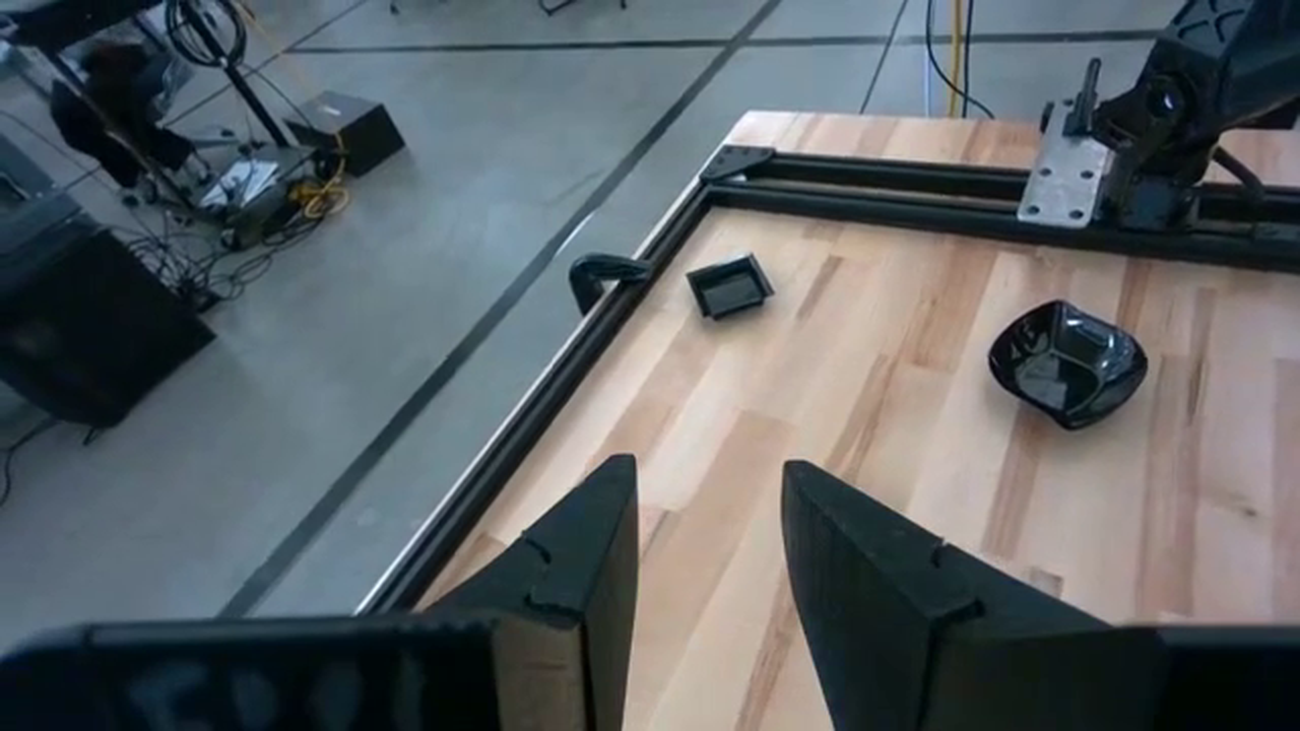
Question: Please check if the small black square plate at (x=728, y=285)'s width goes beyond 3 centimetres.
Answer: Yes

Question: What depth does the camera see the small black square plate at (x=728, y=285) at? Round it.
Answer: 57 centimetres

